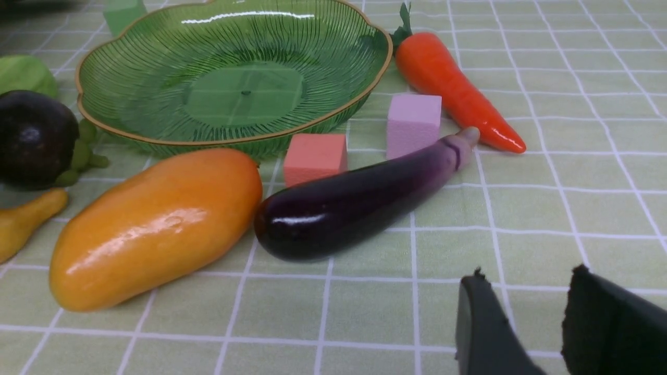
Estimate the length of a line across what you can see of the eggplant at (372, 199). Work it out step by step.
Physical size ≈ 3.8 cm
Edge pixels: (362, 167), (382, 230)
Size in pixels = sqrt((382 - 362)^2 + (230 - 167)^2) = 66 px
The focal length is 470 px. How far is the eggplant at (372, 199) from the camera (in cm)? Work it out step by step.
Depth = focal length * physical size / size in pixels = 470 * 3.8 / 66 = 27.1 cm
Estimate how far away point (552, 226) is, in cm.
28.0
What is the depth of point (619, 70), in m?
0.399
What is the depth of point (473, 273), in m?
0.257
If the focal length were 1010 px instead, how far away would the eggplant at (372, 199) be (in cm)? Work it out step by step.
Depth = focal length * physical size / size in pixels = 1010 * 3.8 / 66 = 58.2 cm
